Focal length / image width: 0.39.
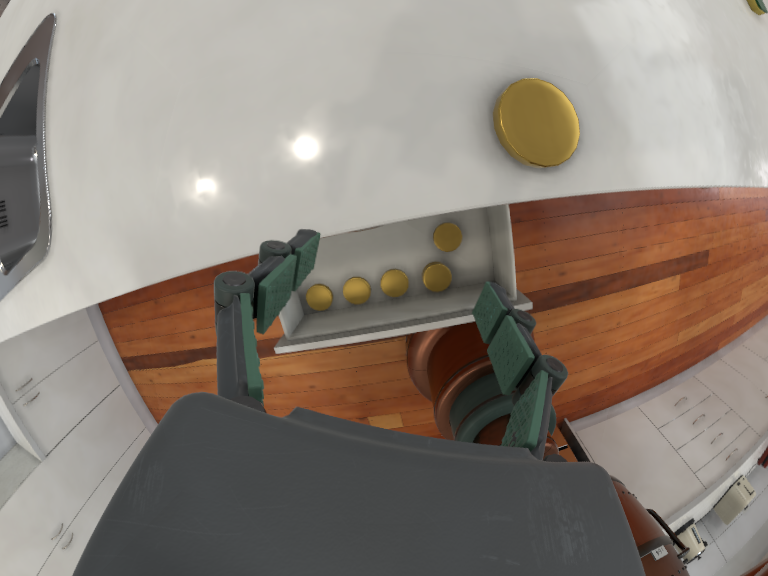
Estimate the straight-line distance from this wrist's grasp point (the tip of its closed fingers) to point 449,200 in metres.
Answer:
0.090

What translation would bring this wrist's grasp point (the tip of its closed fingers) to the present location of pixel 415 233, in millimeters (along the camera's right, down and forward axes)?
(69, -133, 567)

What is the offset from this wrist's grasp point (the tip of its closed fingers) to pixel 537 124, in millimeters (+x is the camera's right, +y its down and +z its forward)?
(106, -120, 12)

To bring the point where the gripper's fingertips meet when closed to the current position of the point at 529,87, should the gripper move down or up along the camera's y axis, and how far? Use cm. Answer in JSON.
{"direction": "up", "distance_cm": 14.9}

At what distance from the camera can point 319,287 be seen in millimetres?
773

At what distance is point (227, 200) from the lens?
0.221 metres

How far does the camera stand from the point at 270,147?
0.207 metres

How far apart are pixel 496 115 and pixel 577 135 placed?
0.070 m

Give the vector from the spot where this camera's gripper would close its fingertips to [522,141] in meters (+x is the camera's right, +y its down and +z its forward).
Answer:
(0.093, -0.106, 0.017)

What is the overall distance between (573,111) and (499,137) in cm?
7.0

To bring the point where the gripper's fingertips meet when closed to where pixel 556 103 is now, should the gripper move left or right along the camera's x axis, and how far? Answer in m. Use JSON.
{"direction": "right", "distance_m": 0.125}

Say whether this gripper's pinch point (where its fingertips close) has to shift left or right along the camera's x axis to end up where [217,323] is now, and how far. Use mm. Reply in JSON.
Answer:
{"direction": "left", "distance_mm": 69}

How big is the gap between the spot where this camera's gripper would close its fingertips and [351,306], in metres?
0.642

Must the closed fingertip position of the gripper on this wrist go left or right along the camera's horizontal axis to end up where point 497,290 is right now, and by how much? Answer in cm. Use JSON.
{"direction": "right", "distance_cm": 5.8}

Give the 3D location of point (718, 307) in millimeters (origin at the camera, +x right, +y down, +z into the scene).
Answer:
(2386, 139, 1172)

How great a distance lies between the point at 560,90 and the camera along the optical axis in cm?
17.2

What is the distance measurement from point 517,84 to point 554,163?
0.067 meters

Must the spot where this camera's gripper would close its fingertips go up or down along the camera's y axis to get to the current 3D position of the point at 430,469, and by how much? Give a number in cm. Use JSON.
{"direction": "down", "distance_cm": 3.1}

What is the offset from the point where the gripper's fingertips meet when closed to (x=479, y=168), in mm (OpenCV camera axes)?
(64, -89, 39)

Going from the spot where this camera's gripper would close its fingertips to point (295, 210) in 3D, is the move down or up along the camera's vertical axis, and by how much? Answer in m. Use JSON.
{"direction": "up", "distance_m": 0.058}
